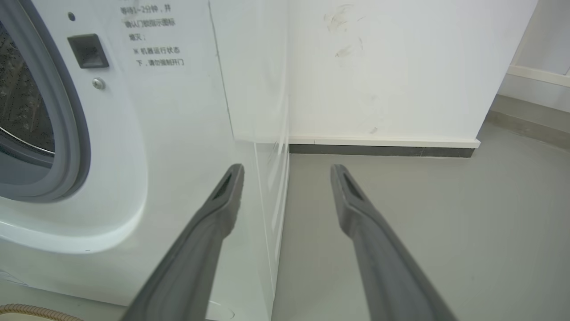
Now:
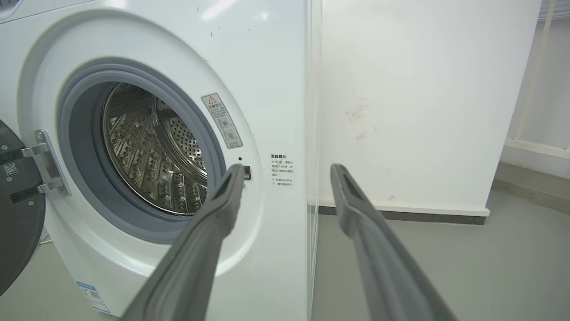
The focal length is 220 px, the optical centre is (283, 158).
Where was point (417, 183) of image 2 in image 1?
[405, 111]
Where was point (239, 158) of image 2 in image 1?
[70, 15]
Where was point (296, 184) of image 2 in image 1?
[191, 60]
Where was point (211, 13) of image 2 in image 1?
out of view
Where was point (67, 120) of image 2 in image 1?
out of view
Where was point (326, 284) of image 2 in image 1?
[296, 231]
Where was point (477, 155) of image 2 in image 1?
[479, 75]
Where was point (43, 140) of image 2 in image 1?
out of view
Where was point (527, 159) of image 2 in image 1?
[518, 88]
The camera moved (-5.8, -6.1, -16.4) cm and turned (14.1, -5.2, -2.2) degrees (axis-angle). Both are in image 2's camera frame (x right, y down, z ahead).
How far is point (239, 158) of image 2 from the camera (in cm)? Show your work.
Same point in image 1: (70, 15)
Lens distortion: too large to triangulate
Estimated depth ≈ 33.1 cm
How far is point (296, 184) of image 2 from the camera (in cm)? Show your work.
Same point in image 1: (191, 60)
Lens distortion: small
With the camera's turn undone = (191, 60) rotated by (-14.1, 5.2, 2.2) degrees = (222, 119)
Shift in x = 222 − 296 = -74 px
Pixels from centre = 222 − 283 = -61 px
Depth = (focal length × move right − pixels from centre × move ahead) ÷ shift = (220 × (-5.8) − (-61) × (-16.4)) ÷ (-74) = (-1276 − 1000.4) ÷ (-74) = -2276.4 ÷ (-74) = 30.8 cm
